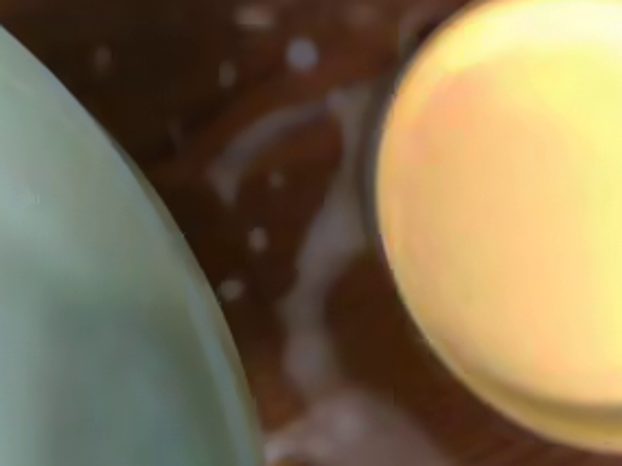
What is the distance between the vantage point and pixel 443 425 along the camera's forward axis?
0.267 meters

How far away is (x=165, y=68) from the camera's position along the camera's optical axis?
286 mm

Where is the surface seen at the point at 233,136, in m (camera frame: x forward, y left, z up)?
(0.283, 0.031, 0.038)

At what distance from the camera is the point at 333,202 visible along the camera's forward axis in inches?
11.11

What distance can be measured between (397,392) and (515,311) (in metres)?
0.057

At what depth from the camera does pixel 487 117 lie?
296 millimetres

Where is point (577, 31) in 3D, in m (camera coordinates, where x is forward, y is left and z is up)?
(0.304, -0.107, 0.081)

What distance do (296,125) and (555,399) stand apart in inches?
5.73

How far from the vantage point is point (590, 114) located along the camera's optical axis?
30.5cm

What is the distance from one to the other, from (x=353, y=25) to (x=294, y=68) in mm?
33

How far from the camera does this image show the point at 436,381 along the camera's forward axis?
0.889ft

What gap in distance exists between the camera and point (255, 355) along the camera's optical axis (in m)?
0.262

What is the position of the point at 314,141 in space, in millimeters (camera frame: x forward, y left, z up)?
(288, -1, 36)

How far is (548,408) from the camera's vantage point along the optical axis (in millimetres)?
274

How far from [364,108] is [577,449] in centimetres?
15.6

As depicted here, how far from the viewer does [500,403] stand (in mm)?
272

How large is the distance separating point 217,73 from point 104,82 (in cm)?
4.6

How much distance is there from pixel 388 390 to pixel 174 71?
0.151 m
